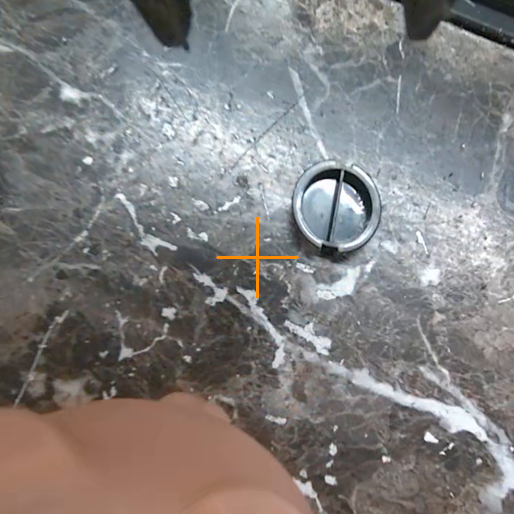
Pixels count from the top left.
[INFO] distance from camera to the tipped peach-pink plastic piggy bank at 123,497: 4 inches
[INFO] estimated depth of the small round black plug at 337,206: 8 inches
